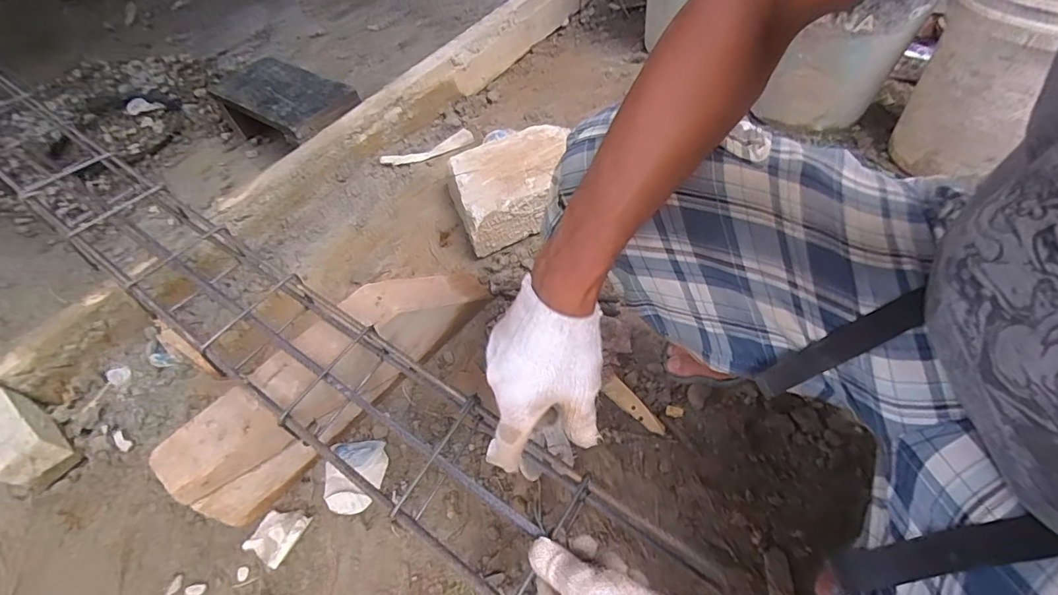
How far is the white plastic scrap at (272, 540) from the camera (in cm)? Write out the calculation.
Edge pixels: (302, 511), (262, 563)
Physical size ≈ 8.4 cm
Apparent size = √((302 - 262)² + (563 - 511)²) = 66 px
Focal length ≈ 480 px
Distance = focal length · physical size / apparent size = 480 · 8.4 / 66 = 61.1 cm
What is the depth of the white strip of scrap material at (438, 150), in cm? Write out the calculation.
Edge pixels: (381, 164), (472, 133)
Physical size ≈ 21.9 cm
Apparent size = √((472 - 381)² + (164 - 133)²) = 96 px
Distance = focal length · physical size / apparent size = 480 · 21.9 / 96 = 109.5 cm
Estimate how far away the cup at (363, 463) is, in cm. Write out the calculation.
Edge pixels: (355, 442), (355, 514)
Physical size ≈ 9.9 cm
Apparent size = 514 - 442 = 72 px
Distance = focal length · physical size / apparent size = 480 · 9.9 / 72 = 66.0 cm
